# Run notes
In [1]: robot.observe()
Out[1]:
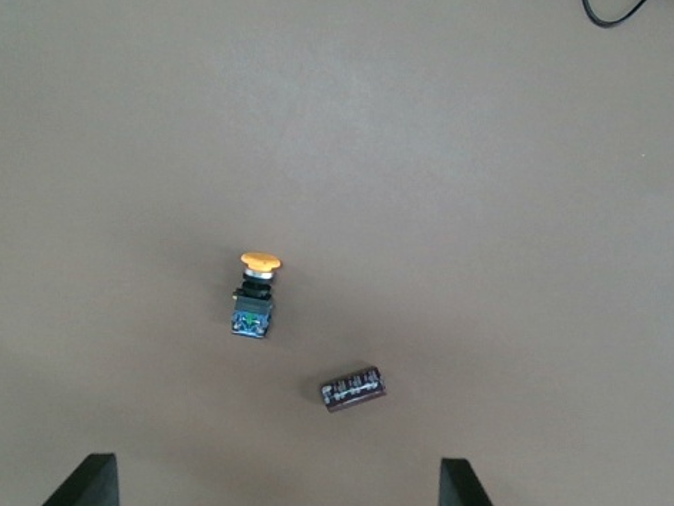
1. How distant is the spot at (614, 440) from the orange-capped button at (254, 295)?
around 40.8 centimetres
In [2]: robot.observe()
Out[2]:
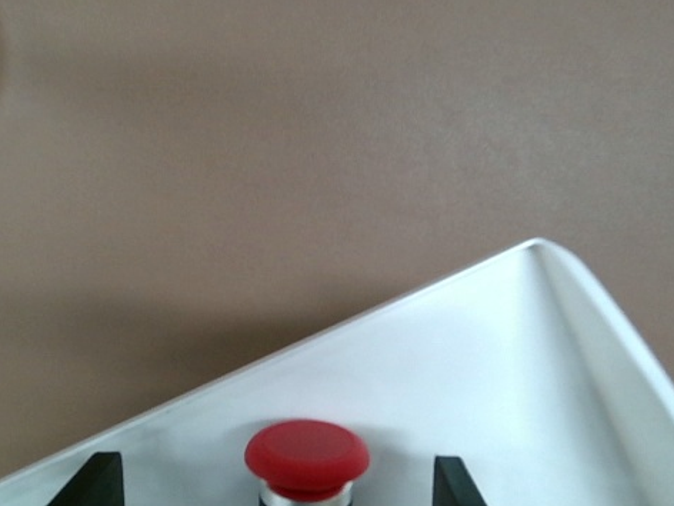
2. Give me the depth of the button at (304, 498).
around 16.3 centimetres
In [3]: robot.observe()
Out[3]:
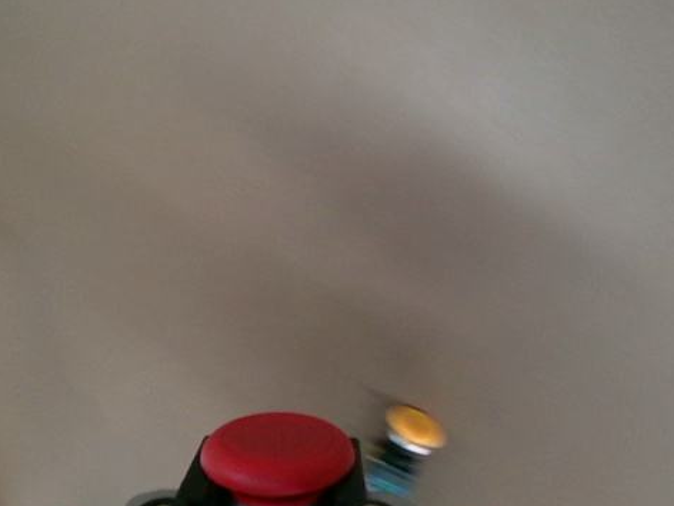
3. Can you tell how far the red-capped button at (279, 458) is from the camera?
around 13.1 centimetres
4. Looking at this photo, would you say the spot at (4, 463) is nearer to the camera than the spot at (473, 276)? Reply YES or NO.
NO
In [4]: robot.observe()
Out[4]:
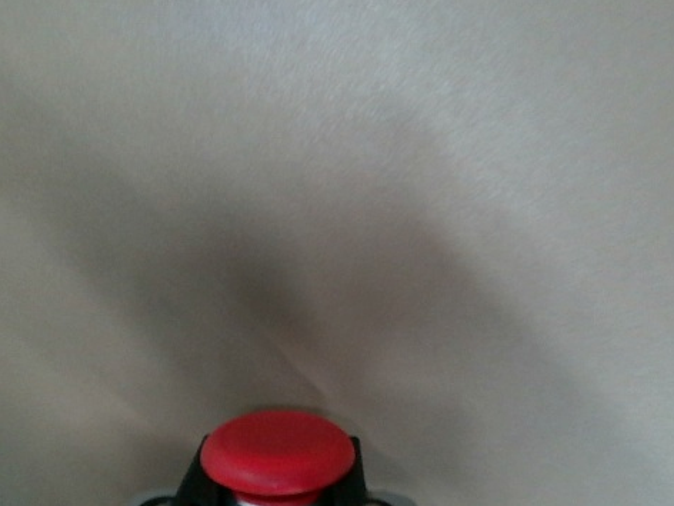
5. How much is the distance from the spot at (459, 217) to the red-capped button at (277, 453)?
around 7.8 centimetres
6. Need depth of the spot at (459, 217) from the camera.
around 15.3 centimetres
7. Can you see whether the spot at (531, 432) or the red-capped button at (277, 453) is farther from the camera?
the spot at (531, 432)
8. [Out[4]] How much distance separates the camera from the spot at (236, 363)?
around 16.1 centimetres
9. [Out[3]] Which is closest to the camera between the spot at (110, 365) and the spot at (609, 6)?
the spot at (609, 6)
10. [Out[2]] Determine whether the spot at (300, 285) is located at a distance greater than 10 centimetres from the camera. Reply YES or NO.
YES
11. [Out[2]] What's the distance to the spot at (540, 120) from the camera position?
around 33.0 centimetres
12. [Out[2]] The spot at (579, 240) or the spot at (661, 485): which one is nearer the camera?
the spot at (661, 485)
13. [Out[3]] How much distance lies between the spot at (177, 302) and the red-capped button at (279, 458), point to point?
around 36.2 centimetres
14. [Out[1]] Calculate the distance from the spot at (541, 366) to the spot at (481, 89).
around 28.6 centimetres
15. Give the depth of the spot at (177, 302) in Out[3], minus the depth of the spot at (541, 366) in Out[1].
-10.2 centimetres
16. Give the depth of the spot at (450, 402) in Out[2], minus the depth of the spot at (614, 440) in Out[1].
-39.1 centimetres
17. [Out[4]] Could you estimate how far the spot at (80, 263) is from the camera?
around 15.7 centimetres
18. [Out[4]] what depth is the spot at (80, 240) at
around 15.6 centimetres
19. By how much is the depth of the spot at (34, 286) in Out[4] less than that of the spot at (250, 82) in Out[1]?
37.9 centimetres
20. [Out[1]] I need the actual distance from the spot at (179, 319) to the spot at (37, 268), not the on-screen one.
around 15.5 centimetres
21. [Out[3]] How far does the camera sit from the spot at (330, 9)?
around 39.3 centimetres
